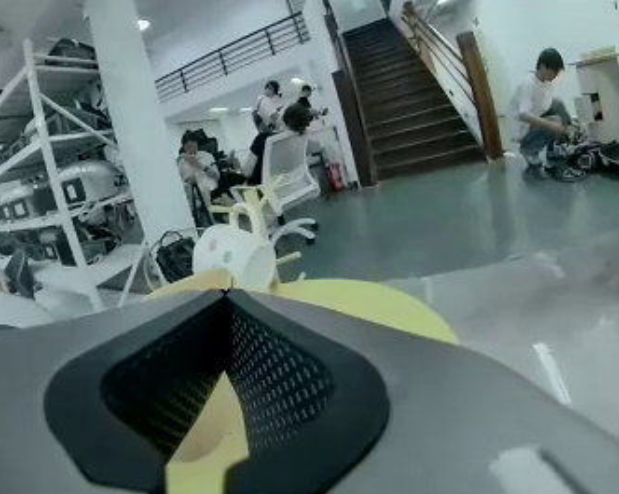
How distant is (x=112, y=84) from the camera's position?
1.17m

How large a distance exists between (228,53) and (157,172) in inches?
252.04

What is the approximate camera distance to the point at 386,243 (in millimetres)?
1853

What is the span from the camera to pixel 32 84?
80.2 centimetres

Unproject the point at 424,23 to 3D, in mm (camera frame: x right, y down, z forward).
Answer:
(1868, -2987, 3243)

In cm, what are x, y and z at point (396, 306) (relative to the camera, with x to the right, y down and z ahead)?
(18.2, 12.8, 63.2)

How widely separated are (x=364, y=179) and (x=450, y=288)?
1973 mm

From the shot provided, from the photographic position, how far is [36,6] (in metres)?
0.98

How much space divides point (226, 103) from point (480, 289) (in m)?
7.25

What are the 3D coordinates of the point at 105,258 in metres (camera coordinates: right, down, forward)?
(-1.359, 0.158, 1.645)

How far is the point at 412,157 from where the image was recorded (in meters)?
3.10

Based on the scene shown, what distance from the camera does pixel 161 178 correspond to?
1.46m

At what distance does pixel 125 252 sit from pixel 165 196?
60.7 centimetres

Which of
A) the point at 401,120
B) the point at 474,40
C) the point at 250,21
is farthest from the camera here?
the point at 250,21

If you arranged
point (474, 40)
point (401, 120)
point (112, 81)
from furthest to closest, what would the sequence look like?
point (401, 120) > point (474, 40) > point (112, 81)

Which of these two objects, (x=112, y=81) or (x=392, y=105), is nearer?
(x=112, y=81)

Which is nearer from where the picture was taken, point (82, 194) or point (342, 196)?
point (82, 194)

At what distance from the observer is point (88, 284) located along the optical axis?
1265 mm

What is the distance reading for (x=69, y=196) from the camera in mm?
1250

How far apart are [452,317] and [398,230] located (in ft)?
2.94

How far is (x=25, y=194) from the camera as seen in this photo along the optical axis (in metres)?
1.26

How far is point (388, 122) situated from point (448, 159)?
3.308 feet

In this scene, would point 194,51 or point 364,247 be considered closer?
point 364,247
